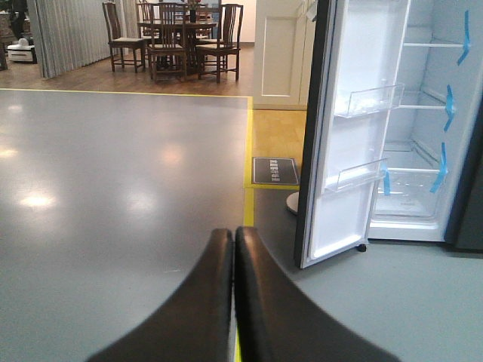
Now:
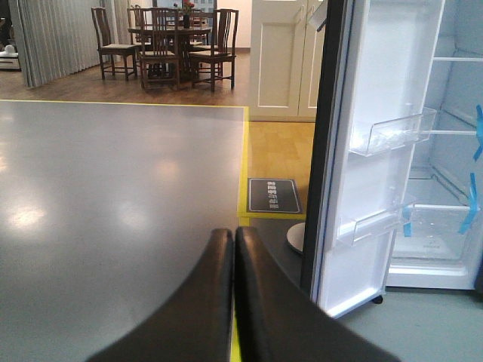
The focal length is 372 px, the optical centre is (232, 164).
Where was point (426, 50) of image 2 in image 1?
[397, 37]
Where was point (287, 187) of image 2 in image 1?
[287, 164]
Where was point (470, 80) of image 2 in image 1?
[442, 64]
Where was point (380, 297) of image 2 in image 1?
[364, 246]
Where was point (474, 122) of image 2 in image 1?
[444, 99]
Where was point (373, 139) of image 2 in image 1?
[353, 104]
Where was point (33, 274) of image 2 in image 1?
[71, 229]
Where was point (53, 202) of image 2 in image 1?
[80, 175]
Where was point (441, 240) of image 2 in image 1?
[416, 199]
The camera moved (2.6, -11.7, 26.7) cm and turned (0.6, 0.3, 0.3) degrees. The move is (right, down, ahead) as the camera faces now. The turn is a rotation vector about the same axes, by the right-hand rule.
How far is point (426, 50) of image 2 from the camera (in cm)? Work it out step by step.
In image 1: (397, 37)
Lens distortion: small
Corrected for the turn = (397, 37) rotated by (-0.6, -0.3, -0.3) degrees = (393, 41)
Parallax in x = 393 - 426 = -33 px
Pixels from centre = 393 - 232 = 161 px
Depth = (focal length * move right - pixels from centre * move ahead) / parallax = (372 * 2.6 - 161 * 26.7) / (-33) = (967.2 - 4298.7) / (-33) = -3331.5 / (-33) = 101.0 cm
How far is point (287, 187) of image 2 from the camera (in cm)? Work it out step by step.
In image 1: (287, 164)
Lens distortion: small
Corrected for the turn = (287, 164) rotated by (-0.6, -0.3, -0.3) degrees = (285, 168)
Parallax in y = 168 - 187 = -19 px
Pixels from centre = 168 - 164 = 4 px
Depth = (focal length * move down - pixels from centre * move ahead) / parallax = (372 * (-11.7) - 4 * 26.7) / (-19) = (-4352.4 - 106.8) / (-19) = -4459.2 / (-19) = 234.7 cm
